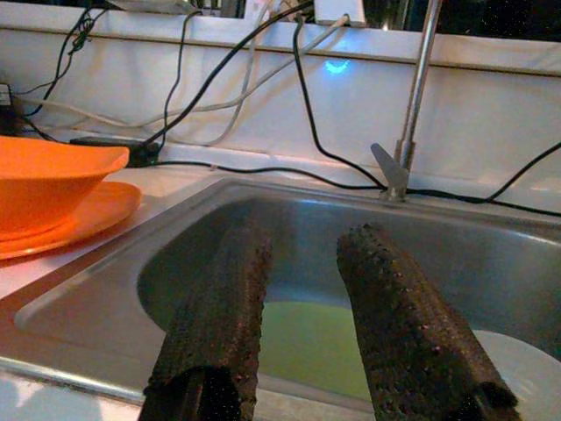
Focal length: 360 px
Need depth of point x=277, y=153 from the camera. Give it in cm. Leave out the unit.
58.2
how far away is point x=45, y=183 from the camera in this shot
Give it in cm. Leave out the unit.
22.0
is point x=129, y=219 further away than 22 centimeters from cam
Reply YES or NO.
YES
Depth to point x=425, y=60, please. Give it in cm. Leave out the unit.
45.4
